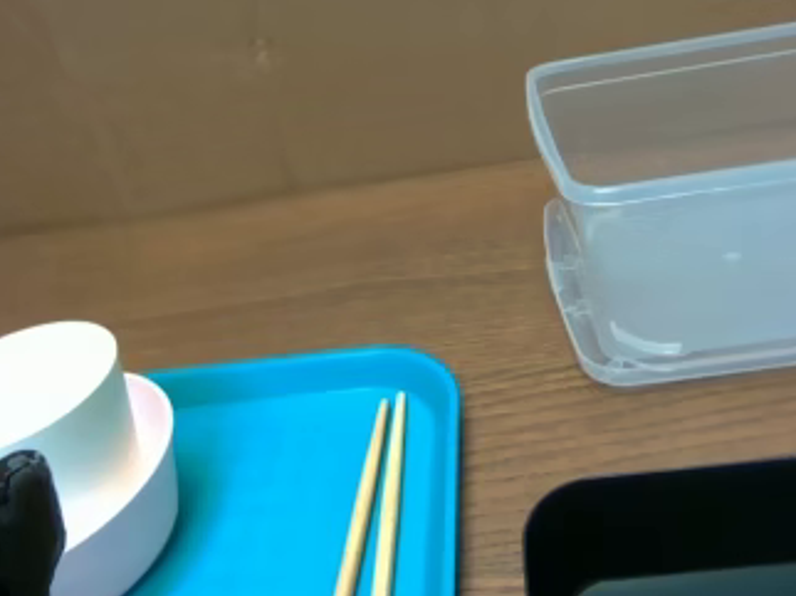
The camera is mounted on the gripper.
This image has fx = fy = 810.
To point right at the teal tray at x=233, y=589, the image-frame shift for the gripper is down.
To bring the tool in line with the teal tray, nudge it left.
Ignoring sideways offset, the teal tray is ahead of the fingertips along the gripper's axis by 14.8 centimetres.
